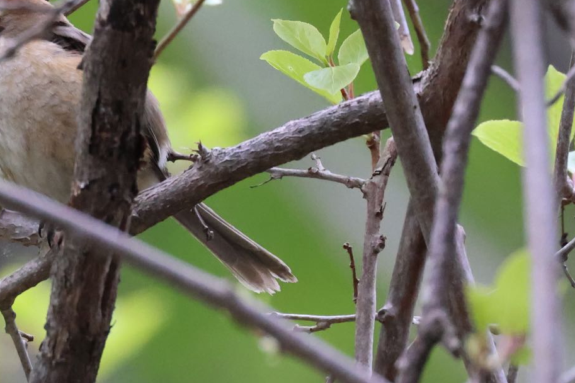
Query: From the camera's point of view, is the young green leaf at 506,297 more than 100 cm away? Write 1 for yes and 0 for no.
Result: 0
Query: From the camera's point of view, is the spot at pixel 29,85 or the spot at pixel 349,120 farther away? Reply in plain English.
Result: The more distant is the spot at pixel 29,85.
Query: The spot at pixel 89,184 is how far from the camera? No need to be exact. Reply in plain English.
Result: Somewhere near 73 cm.
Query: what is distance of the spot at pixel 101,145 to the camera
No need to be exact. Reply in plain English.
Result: It's 72 cm away.
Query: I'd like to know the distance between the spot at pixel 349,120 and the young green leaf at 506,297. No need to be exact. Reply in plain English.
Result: My estimate is 24 cm.
